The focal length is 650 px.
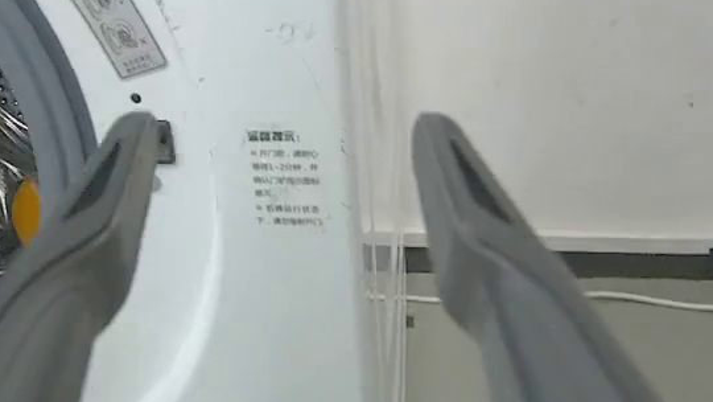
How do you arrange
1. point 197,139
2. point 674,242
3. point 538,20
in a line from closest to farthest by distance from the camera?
point 197,139 < point 538,20 < point 674,242

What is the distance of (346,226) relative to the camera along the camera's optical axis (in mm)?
286

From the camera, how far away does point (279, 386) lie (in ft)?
1.112

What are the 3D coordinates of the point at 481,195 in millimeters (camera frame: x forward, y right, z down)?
(97, 18, -1)

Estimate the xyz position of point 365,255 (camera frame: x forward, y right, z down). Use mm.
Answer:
(303, 3, 24)

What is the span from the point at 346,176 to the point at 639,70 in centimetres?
61.9

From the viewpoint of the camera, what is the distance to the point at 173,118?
0.942 feet

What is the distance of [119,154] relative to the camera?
9.4 centimetres

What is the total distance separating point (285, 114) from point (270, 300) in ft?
0.316

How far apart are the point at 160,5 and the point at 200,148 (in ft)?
0.243

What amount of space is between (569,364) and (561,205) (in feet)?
2.750

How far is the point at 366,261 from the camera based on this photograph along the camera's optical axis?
0.304 m

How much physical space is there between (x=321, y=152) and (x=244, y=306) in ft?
0.302

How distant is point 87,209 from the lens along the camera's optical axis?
8.6 centimetres

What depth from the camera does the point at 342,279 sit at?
300 millimetres

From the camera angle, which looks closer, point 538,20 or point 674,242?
point 538,20

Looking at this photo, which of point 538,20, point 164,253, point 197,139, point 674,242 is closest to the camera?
point 197,139

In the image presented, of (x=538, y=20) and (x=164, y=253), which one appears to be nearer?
(x=164, y=253)

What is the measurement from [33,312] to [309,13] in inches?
7.36

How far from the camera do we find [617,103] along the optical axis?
2.628 feet

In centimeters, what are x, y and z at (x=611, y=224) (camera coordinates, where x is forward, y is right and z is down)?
(88.5, 32.2, 2.5)

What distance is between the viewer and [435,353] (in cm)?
83.9
